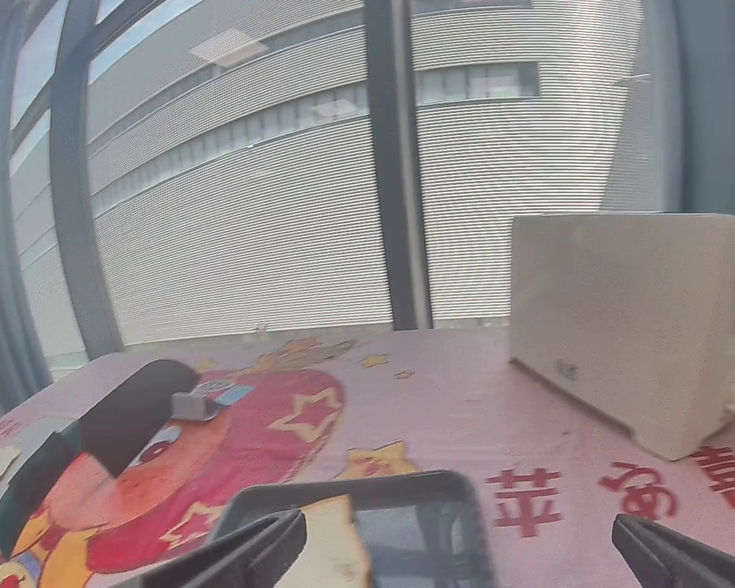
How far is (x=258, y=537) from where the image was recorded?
7.6 cm

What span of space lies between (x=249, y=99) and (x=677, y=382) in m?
1.122

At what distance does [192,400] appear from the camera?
344 mm

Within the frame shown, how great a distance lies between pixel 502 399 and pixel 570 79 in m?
0.759

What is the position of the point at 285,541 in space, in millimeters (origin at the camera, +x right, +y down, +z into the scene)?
(-29, 71, 83)

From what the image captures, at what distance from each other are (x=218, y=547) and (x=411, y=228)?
74.1 cm

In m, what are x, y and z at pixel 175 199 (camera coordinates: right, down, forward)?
(-0.650, -0.327, 1.083)

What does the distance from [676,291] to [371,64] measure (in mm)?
794

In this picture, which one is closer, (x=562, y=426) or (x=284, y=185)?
(x=562, y=426)

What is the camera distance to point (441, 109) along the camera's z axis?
728 mm

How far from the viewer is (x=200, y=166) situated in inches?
39.99

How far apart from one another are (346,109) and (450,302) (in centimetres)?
56.0

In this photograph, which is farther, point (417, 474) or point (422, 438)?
point (422, 438)

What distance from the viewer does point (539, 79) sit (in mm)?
631

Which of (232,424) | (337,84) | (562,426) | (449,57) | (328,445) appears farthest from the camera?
(337,84)

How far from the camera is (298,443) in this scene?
0.269 metres

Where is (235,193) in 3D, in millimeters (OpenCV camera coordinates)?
(-395, -301, 986)

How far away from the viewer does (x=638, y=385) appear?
166mm

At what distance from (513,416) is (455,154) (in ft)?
2.177

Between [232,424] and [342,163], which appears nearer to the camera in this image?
[232,424]

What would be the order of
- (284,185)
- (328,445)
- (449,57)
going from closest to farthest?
1. (328,445)
2. (449,57)
3. (284,185)

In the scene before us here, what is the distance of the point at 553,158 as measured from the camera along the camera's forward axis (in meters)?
0.657

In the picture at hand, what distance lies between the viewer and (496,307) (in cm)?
77.4
